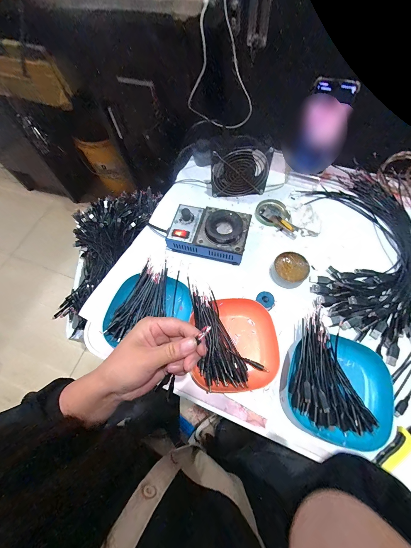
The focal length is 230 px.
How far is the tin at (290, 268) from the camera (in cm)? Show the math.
Edges: (269, 270), (309, 270)
Real size across the view ~ 7.6 cm
Size in pixels = 309 - 269 = 40 px
Depth = focal length * real size / size in pixels = 230 * 7.6 / 40 = 43.7 cm
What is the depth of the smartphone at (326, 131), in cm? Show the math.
Edges: (339, 78), (304, 174)
Real size across the view ~ 21.2 cm
Size in pixels = sqrt((339 - 304)**2 + (174 - 78)**2) = 102 px
Depth = focal length * real size / size in pixels = 230 * 21.2 / 102 = 47.8 cm
